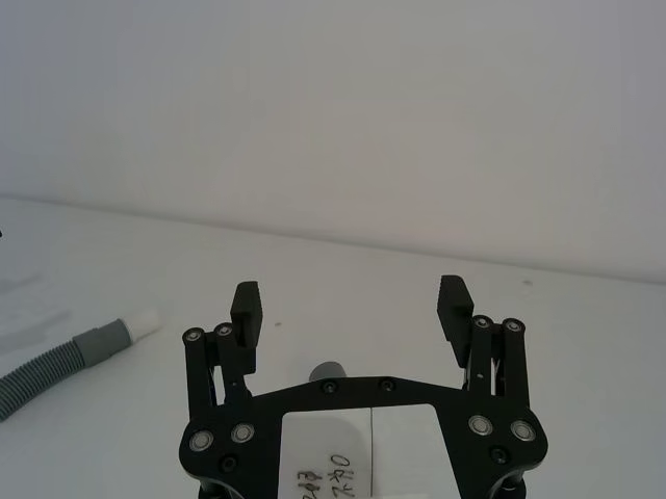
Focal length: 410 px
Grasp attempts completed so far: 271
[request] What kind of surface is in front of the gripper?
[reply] It is a plain, flat white surface with a pale wall behind it.
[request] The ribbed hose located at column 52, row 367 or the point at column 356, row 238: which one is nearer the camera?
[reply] the ribbed hose located at column 52, row 367
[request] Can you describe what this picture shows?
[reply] A two-fingered gripper with its jaws open points across a mostly empty surface, with a ribbed tube lying off to the left and a small rounded object partly hidden behind the gripper.
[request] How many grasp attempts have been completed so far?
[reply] So far, 271 grasp attempts have been completed.
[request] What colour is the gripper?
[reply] The gripper is black.
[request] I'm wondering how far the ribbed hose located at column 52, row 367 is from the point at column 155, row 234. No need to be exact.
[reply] 21 cm
